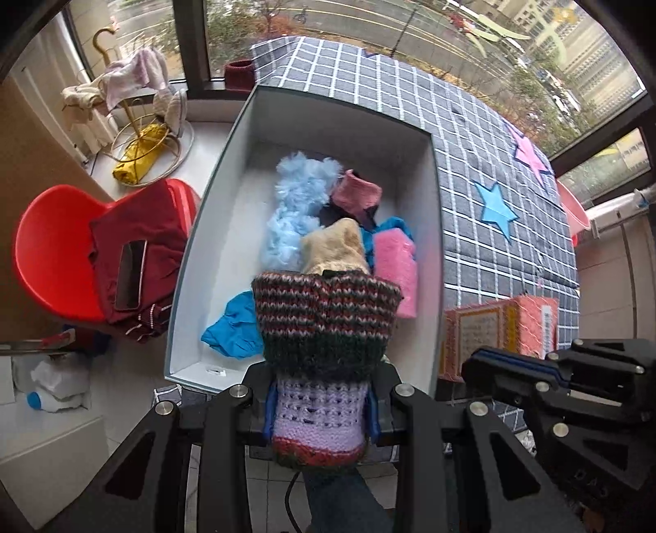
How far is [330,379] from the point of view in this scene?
7.3 centimetres

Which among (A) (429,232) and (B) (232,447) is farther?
(A) (429,232)

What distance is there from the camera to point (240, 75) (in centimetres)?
64.9

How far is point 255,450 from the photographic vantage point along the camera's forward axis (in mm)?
215

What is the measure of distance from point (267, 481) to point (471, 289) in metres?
0.89

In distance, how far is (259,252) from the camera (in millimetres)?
260

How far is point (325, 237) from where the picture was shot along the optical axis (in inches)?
7.99

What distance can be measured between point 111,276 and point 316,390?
1.905 ft

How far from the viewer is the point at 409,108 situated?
366mm

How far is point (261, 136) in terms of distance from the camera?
0.899 feet

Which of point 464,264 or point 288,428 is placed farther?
point 464,264

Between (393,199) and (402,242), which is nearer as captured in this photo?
(402,242)

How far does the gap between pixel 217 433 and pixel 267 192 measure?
0.866 feet

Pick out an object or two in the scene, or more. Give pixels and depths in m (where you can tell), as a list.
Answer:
- red chair (53,254)
- gold rack (140,135): 0.645 m
- grey box (435,230): 0.213 m
- beige sock (332,246): 0.195 m
- striped knitted sock (324,328): 0.073 m
- blue cloth (234,328): 0.224 m

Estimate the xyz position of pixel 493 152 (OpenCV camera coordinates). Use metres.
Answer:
(0.372, -0.275, 0.401)

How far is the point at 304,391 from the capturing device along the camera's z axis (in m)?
0.07

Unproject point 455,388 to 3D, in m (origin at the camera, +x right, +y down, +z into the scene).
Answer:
(0.176, 0.143, 0.277)

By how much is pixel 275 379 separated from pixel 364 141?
0.28 metres
